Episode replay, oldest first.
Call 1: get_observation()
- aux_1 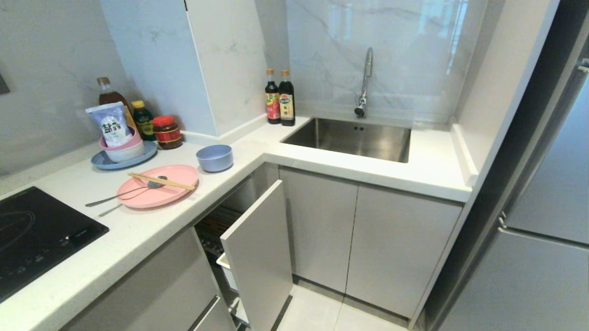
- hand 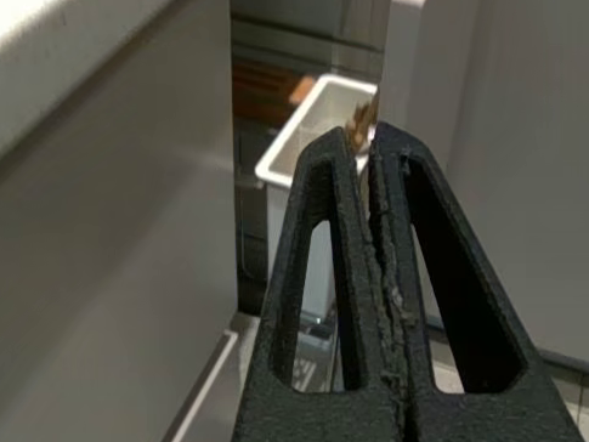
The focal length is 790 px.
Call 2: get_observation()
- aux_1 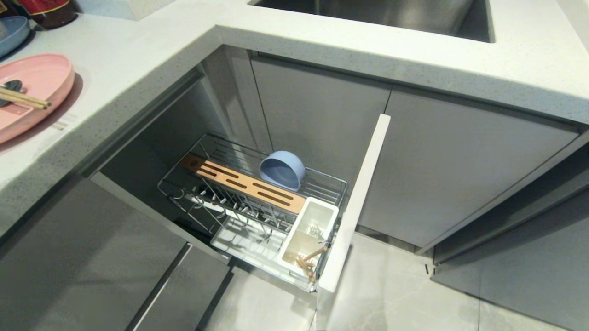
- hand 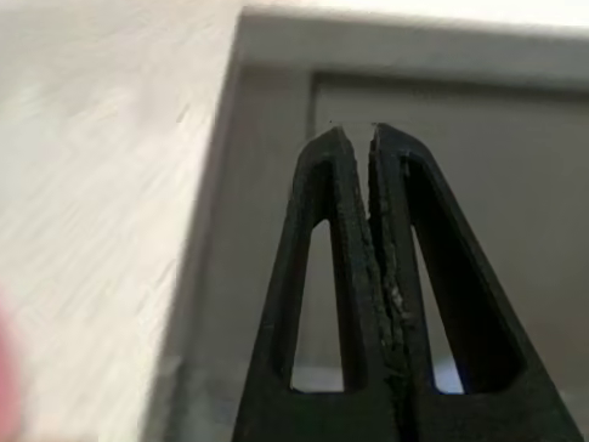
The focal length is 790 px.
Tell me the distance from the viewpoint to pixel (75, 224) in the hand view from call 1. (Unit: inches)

15.2 in

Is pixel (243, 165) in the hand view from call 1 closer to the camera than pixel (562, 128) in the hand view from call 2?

no

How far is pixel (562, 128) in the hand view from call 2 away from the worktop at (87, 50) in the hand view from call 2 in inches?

13.0 in

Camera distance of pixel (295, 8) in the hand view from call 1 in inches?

31.4 in

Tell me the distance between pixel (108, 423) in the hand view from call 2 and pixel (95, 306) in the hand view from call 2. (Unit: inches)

2.1 in

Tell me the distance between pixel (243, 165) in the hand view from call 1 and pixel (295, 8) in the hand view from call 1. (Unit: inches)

7.4 in

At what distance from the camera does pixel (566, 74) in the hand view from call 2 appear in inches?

20.0 in

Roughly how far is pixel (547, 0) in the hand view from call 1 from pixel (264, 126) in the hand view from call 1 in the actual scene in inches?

12.5 in

